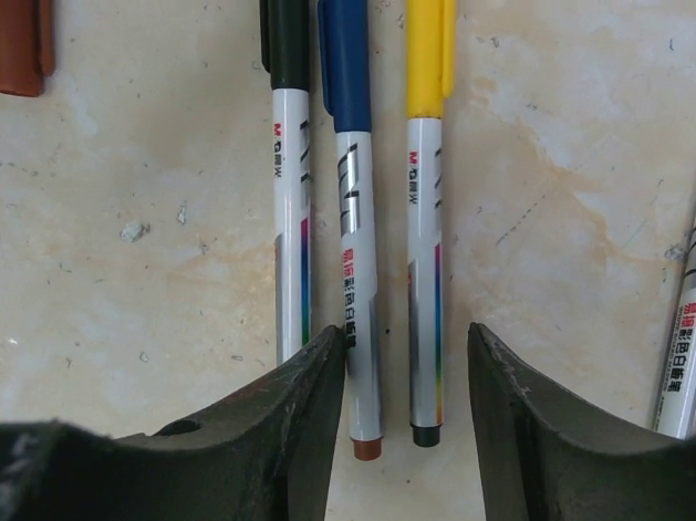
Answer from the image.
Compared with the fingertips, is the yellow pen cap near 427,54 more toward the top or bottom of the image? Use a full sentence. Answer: The yellow pen cap near 427,54 is closer to the top edge than the fingertips.
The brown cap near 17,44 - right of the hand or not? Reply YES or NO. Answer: NO
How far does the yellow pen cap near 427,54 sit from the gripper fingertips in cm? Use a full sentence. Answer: The yellow pen cap near 427,54 is located 8.2 centimetres from the end effector's fingertips.
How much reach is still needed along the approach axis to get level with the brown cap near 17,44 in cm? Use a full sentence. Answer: The remaining forward travel before the fingers are even with the brown cap near 17,44 is 4.6 centimetres.
